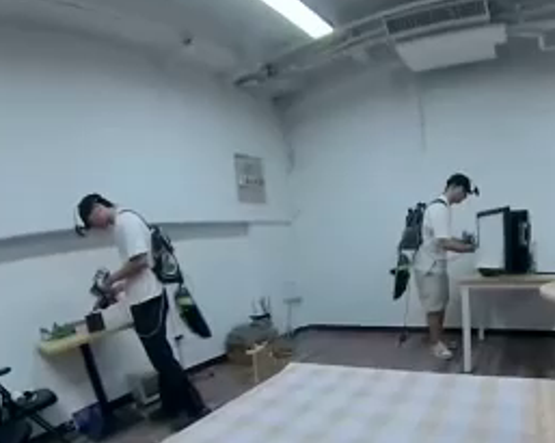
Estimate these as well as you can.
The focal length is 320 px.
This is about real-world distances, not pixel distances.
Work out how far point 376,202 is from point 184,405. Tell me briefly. Roughly 3.45 m.
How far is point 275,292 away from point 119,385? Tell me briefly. Around 2.57 m, point to point.
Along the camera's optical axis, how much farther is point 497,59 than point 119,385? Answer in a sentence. Point 497,59 is farther by 0.67 m.
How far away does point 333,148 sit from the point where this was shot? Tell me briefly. 4.99 m, roughly.
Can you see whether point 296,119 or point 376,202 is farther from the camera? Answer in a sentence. I'd go with point 296,119.
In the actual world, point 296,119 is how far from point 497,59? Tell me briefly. Close to 3.00 m.
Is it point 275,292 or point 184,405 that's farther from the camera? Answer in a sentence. The farther one is point 275,292.
